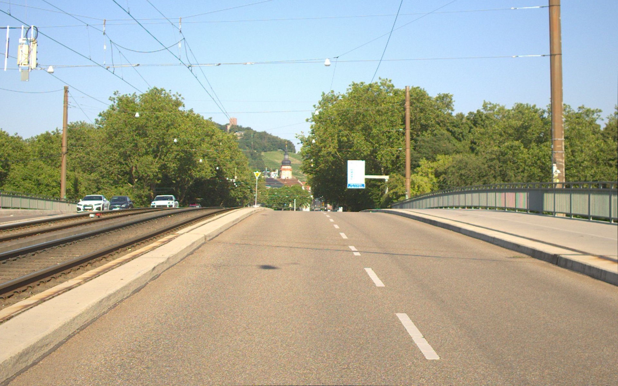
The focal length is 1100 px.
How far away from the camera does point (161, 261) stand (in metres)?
17.0

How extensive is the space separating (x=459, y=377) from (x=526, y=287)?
6850 millimetres

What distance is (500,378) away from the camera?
326 inches

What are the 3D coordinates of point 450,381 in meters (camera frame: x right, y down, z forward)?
(1.07, 1.42, 8.20)

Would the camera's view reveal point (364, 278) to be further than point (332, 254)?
No

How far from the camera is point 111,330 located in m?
10.7

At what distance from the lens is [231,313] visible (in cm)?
1201

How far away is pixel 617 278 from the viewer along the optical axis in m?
15.8

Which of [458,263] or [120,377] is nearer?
[120,377]

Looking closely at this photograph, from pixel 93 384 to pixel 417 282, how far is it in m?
8.26

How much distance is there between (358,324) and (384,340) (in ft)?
3.40

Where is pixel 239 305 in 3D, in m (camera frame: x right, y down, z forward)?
(-0.78, 1.33, 12.69)

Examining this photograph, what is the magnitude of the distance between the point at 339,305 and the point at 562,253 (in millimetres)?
7676

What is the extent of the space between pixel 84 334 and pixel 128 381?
2.51 meters

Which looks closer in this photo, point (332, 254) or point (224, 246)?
point (332, 254)

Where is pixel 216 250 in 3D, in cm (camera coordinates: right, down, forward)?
(-178, 120, 2168)

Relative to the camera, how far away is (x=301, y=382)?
8033 mm

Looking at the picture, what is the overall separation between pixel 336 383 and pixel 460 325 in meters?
3.32

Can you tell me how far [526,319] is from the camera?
1166 cm

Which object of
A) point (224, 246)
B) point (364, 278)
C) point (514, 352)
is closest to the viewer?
point (514, 352)

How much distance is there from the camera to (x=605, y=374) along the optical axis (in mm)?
8428

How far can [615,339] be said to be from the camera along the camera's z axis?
1027 cm

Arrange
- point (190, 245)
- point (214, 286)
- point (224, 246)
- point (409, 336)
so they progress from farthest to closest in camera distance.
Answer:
1. point (224, 246)
2. point (190, 245)
3. point (214, 286)
4. point (409, 336)
